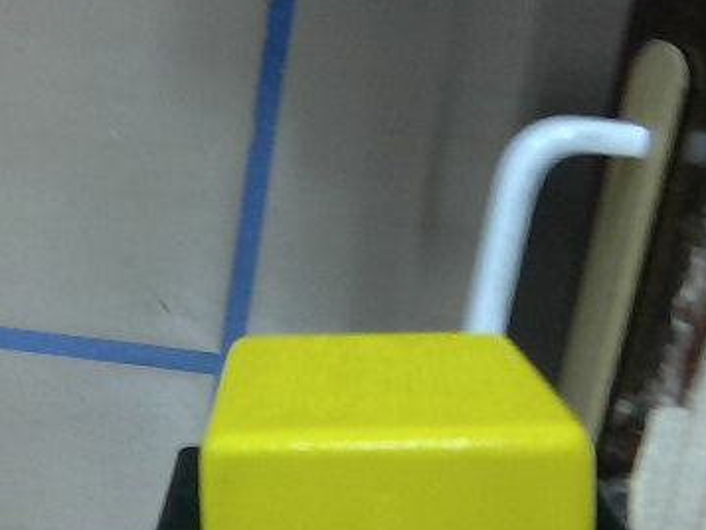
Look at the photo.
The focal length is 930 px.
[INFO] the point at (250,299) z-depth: 40 centimeters.
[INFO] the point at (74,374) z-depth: 40 centimeters.
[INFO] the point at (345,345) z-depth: 15 centimeters.
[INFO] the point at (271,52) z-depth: 36 centimeters.
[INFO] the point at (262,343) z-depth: 16 centimeters.
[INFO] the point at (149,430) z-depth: 41 centimeters.
